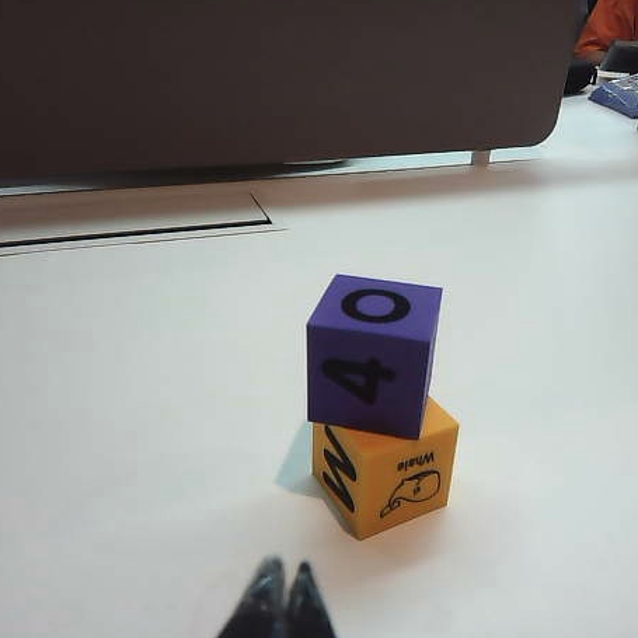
For the purple block, the width is 5 cm.
